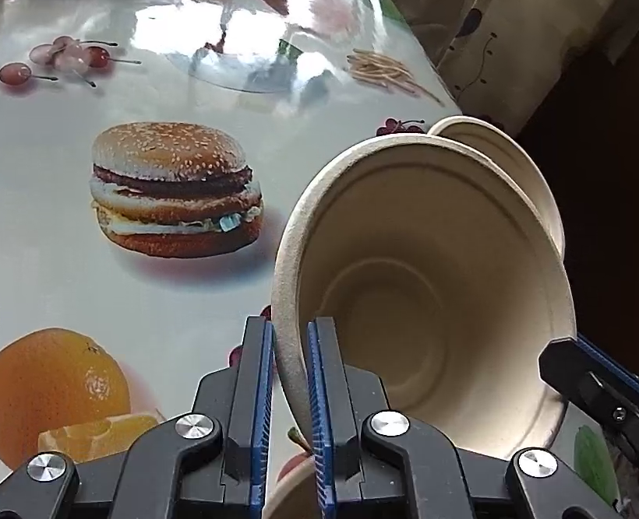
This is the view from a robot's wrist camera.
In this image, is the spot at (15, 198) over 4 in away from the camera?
Yes
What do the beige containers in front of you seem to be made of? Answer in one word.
Paper
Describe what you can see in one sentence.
Black gripper fingers with blue inner edges are at the rim of a beige bowl, with similar ones around it, on a glossy tablecloth printed with a burger, an orange and cherries.
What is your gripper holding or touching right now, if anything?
The rim of a beige bowl
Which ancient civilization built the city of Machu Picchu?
The Inca
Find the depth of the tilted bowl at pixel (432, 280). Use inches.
7.9 in
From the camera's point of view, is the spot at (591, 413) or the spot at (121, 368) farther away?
The spot at (121, 368)
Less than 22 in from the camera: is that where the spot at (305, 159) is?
Yes
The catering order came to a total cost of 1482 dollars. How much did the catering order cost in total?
The catering order cost 1482 dollars.
